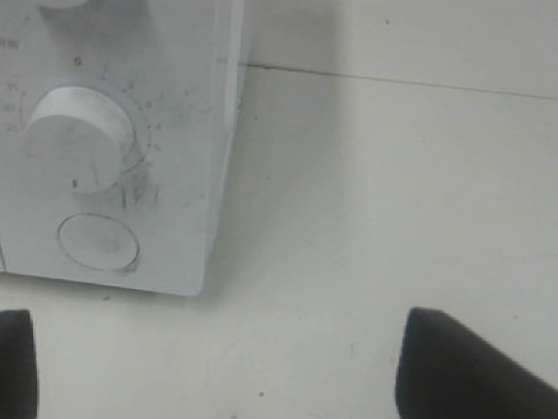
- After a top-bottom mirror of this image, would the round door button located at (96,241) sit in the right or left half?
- Left
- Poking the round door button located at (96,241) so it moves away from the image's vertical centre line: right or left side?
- Right
